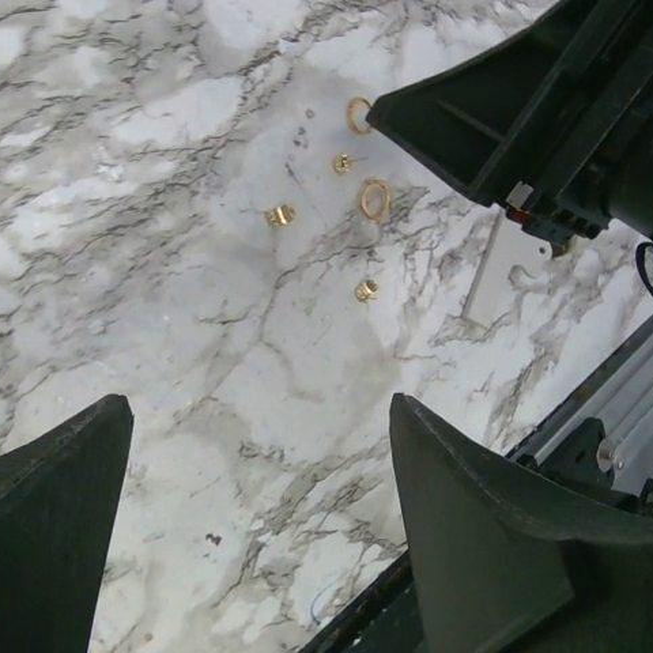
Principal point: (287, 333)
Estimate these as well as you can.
The gold stud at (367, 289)'s position minus the fingertip position, in camera axes x right, y down, z forward, units of mm: what is it?
[55, -45, 198]
